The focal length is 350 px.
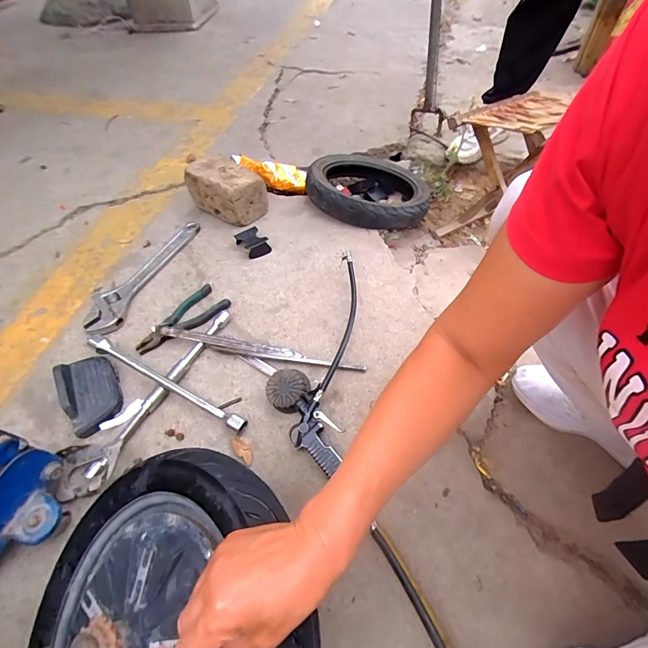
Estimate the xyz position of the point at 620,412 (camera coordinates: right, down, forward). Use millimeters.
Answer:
(211, 63, 250)

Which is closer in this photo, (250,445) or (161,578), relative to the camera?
(161,578)

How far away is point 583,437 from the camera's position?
0.564 meters

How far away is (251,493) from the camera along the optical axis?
349 mm

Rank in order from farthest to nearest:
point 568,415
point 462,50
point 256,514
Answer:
point 462,50
point 568,415
point 256,514

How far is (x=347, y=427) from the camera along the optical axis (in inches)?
22.96

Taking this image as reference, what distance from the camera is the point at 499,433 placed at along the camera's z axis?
0.573 metres

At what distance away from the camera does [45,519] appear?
1.506 feet

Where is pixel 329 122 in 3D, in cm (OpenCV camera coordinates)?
(2.1, -75.0, 130.2)

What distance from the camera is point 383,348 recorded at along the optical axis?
0.677 metres

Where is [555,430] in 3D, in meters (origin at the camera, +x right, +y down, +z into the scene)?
(0.382, 0.176, 0.576)

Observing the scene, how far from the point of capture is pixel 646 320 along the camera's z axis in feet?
0.711

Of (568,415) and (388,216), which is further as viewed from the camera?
(388,216)

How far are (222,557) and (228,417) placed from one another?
0.317 metres

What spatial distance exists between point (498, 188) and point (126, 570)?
0.965 meters

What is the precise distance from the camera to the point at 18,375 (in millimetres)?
664

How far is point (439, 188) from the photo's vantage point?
1.136 meters

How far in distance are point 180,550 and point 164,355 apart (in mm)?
403

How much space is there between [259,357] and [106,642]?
0.415m

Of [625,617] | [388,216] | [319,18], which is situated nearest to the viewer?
[625,617]

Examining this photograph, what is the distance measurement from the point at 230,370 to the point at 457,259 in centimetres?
62.7

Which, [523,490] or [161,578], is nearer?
[161,578]

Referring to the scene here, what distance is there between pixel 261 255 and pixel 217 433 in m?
0.415
